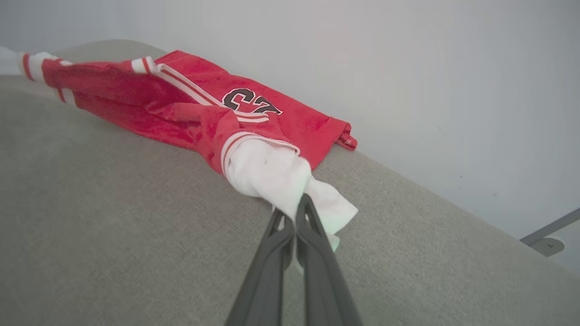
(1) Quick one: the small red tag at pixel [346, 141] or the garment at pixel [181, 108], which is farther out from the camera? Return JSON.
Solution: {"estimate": "small red tag"}
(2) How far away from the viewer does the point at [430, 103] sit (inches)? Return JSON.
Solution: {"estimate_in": 14.8}
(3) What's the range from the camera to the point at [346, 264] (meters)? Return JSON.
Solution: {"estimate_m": 0.215}
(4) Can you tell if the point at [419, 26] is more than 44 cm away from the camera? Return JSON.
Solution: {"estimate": false}
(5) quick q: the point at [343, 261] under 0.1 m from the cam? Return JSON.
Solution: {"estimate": false}
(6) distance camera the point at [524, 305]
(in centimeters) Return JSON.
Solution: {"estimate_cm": 22.2}
